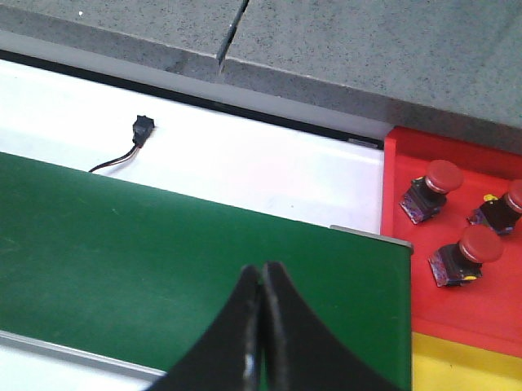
Question: which way to nudge the arm for the red tray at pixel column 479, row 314, left or right
Answer: right

Question: which way to nudge the arm for the red button at pixel column 481, row 244, left or right
Answer: right

Question: Tell me the distance from the viewpoint to the red button at pixel column 481, row 244.
Answer: 36.7cm

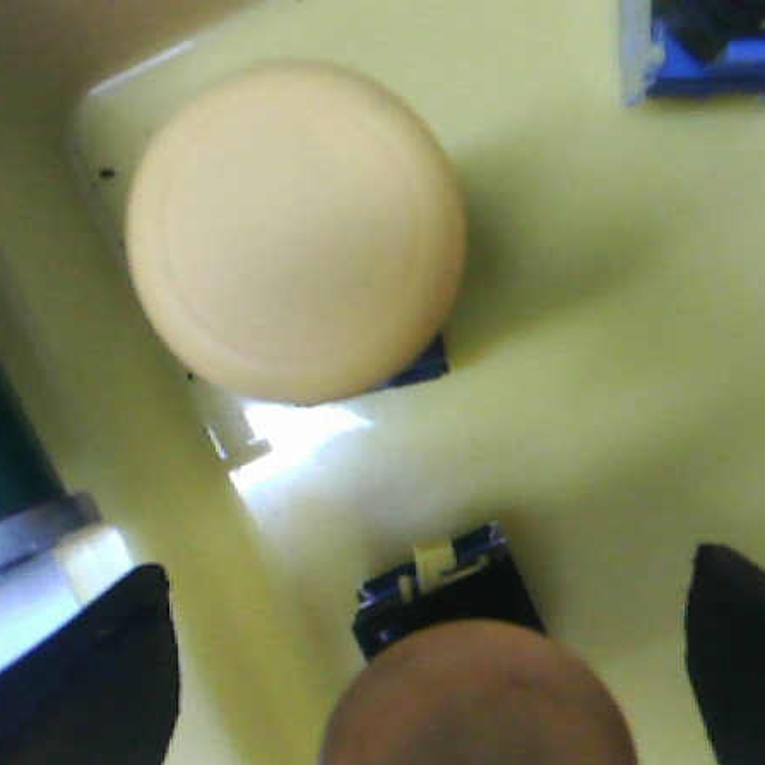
Question: which way to nudge the arm for the yellow button, left or right
Answer: left

Question: Tell me the distance from the viewpoint to the yellow button.
Answer: 9.5cm

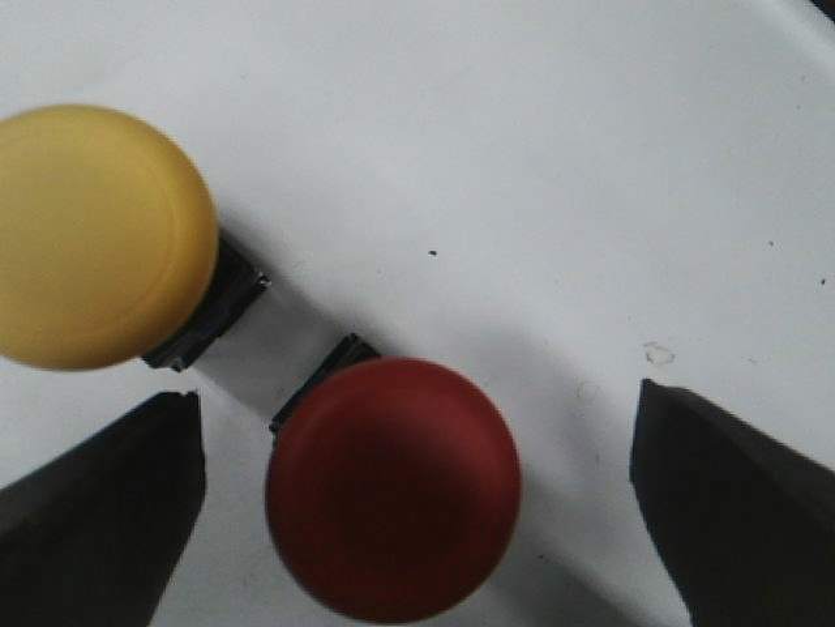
Question: which way to nudge the arm for the yellow button at pixel column 108, row 221, left or right
Answer: left

Question: Tell me the distance from the viewpoint to the yellow button at pixel column 108, row 221.
Answer: 9.2cm

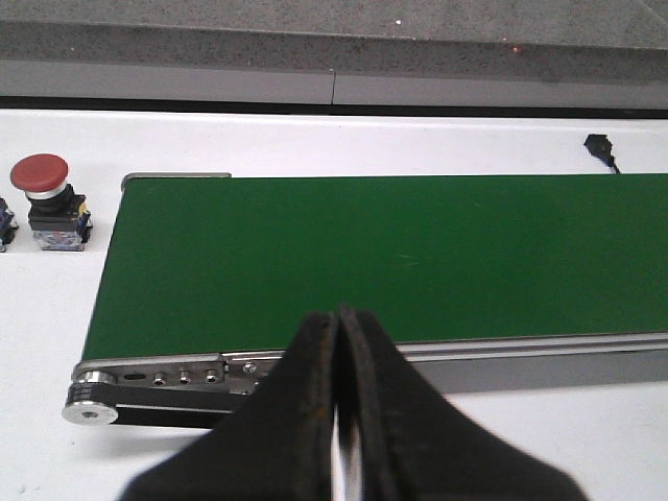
Question: which way to nudge the arm for the red button, left or right
Answer: left

Question: Tell me the distance from the viewpoint to the red button.
Answer: 37.5cm

